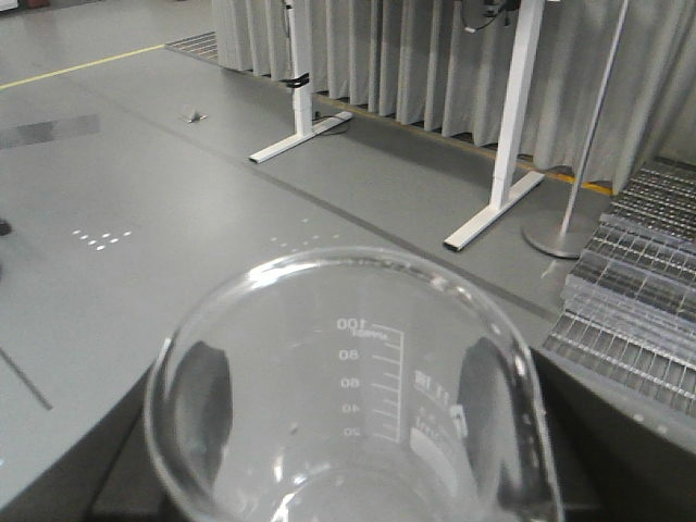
Prompt: Which has the lower depth value, the spot at <426, 238> or the spot at <120, 494>?
Response: The spot at <120, 494>, by the look of it.

Prompt: Which of the spot at <646, 86> or the spot at <347, 271> is the shorter distance from the camera?
Response: Going with the spot at <347, 271>.

Prompt: Can you measure the spot at <426, 238> to the spot at <536, 260>?
Response: My estimate is 1.2 ft.

Prompt: I'd like the distance from the camera to the spot at <536, 260>.
Response: About 6.0 ft from the camera.

